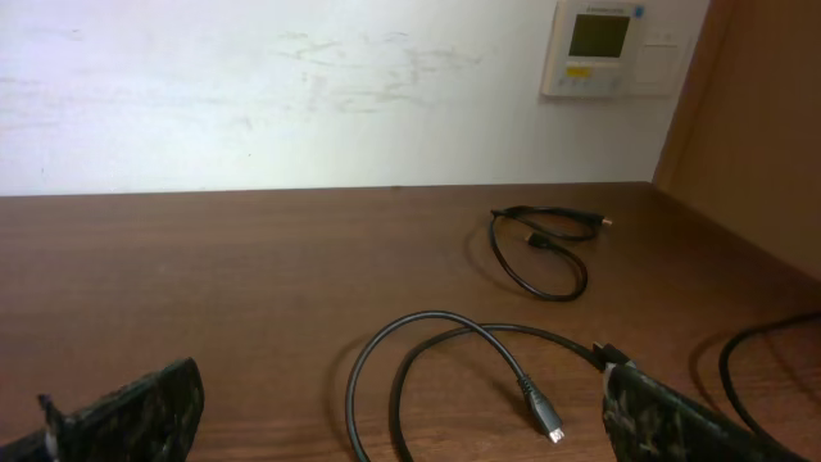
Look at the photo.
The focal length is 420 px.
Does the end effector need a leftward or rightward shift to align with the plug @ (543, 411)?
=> Right
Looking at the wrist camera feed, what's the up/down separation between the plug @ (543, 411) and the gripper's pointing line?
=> 161 mm down
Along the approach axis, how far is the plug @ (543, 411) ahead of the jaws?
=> 136 mm
